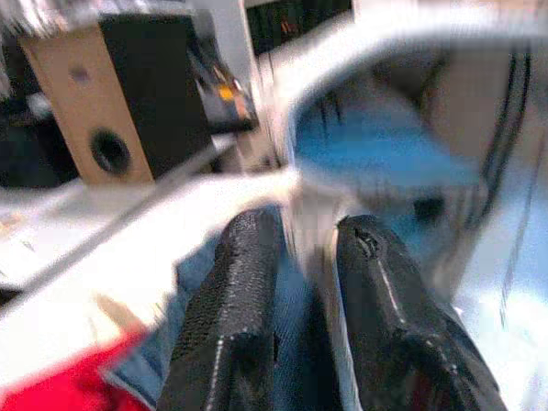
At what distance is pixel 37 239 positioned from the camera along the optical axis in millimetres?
680

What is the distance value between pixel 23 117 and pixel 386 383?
40.96 inches

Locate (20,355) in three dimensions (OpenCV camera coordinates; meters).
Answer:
(-0.268, 0.159, 0.394)

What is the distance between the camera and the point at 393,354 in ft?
0.193

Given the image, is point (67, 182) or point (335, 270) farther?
point (67, 182)

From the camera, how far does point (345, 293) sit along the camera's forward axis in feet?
0.268

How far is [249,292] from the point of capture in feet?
0.207

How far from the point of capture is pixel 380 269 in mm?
69

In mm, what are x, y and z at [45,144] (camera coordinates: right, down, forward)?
(-539, -144, 870)

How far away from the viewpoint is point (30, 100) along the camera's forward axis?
905 millimetres

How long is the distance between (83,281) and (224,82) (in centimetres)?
82.1

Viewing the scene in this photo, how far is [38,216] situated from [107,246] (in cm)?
29.0

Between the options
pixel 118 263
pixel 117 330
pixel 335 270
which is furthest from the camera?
pixel 118 263

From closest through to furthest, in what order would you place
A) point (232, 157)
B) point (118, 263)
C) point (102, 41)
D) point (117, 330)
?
point (117, 330) < point (118, 263) < point (102, 41) < point (232, 157)

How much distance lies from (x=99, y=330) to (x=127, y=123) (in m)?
0.504

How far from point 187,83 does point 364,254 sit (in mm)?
934

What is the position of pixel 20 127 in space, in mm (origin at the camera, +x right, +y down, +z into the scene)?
(-589, -180, 856)

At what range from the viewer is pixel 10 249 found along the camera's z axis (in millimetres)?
658

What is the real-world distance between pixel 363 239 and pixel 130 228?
2.072 feet

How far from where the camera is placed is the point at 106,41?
2.355 feet

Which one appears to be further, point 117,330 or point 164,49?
point 164,49

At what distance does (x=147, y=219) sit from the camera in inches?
26.53

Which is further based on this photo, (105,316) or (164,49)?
(164,49)
